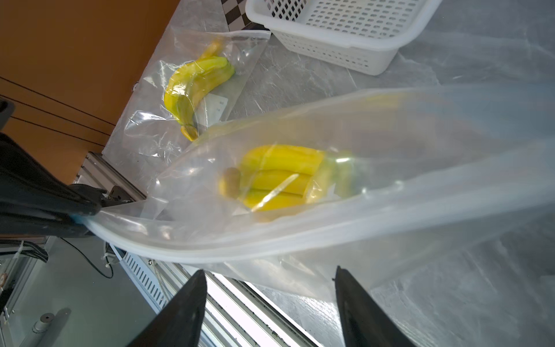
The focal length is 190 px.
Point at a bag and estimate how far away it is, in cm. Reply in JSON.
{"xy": [182, 74], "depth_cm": 37.5}
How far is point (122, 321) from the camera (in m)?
0.402
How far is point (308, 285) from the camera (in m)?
0.286
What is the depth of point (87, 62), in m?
0.536
